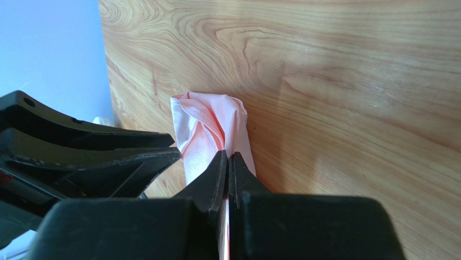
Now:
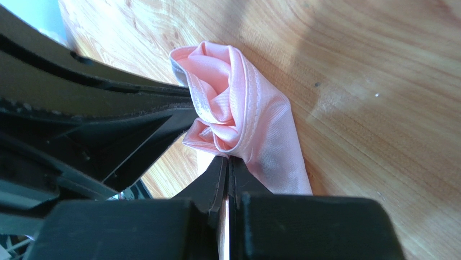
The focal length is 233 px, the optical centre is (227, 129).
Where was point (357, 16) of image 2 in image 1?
[259, 89]
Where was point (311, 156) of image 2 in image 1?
[262, 173]
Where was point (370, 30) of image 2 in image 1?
[266, 95]
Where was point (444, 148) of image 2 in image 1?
[310, 150]
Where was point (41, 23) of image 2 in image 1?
[98, 113]
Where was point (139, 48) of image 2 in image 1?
[163, 121]
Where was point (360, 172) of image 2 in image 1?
[285, 176]
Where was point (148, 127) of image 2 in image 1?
moved
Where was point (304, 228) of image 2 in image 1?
on the gripper
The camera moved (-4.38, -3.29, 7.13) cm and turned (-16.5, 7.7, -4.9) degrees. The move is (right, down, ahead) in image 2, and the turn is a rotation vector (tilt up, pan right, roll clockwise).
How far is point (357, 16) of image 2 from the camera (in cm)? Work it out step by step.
Same point in image 1: (259, 89)
Lens distortion: small
Corrected for the turn = (259, 89) rotated by (16.5, -7.7, 4.9) degrees = (235, 17)
Parallax in x = 235 − 357 = -122 px
Pixels from centre = 235 − 227 = 8 px
Depth = (focal length × move right − pixels from centre × move ahead) / parallax = (233 × (-4.38) − 8 × 7.13) / (-122) = (-1020.54 − 57.04) / (-122) = -1077.58 / (-122) = 8.8 cm
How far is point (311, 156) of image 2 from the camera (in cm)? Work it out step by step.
Same point in image 1: (262, 173)
Lens distortion: small
Corrected for the turn = (262, 173) rotated by (16.5, -7.7, 4.9) degrees = (229, 107)
Parallax in x = 229 − 311 = -82 px
Pixels from centre = 229 − 227 = 2 px
Depth = (focal length × move right − pixels from centre × move ahead) / parallax = (233 × (-4.38) − 2 × 7.13) / (-82) = (-1020.54 − 14.26) / (-82) = -1034.8 / (-82) = 12.6 cm
